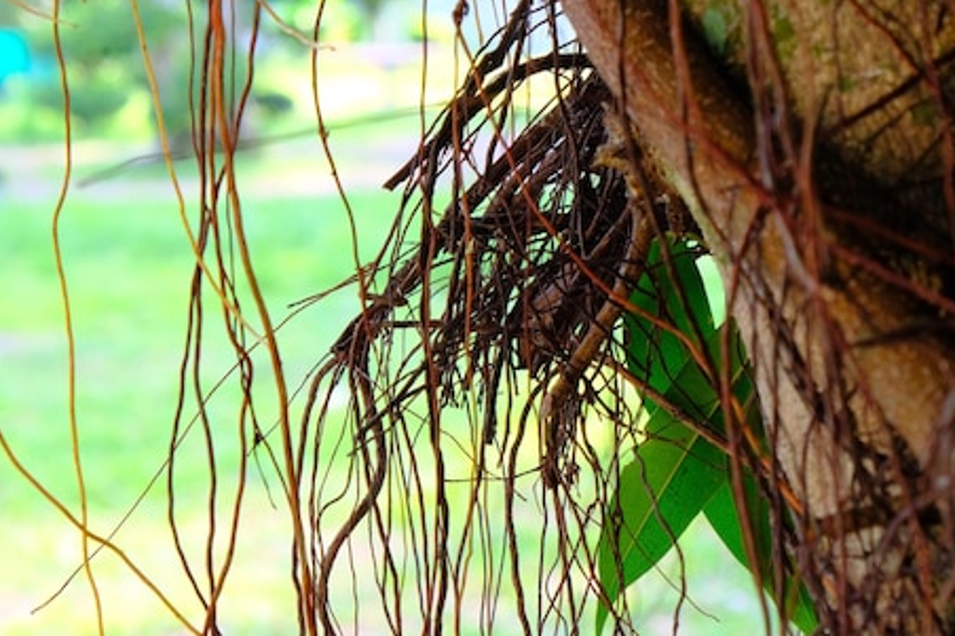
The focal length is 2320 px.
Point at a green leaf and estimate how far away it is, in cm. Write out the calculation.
Pixel: (664, 343)
Opposite edges: (660, 244), (679, 408)
Size in the image = sqrt((679 - 660)**2 + (408 - 244)**2) = 165 px
Physical size ~ 11.0 cm
Depth = focal length * physical size / size in the image = 2320 * 11.0 / 165 = 154.7 cm
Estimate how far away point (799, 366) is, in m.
1.206
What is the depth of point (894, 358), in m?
1.162
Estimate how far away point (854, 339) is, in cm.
116.6
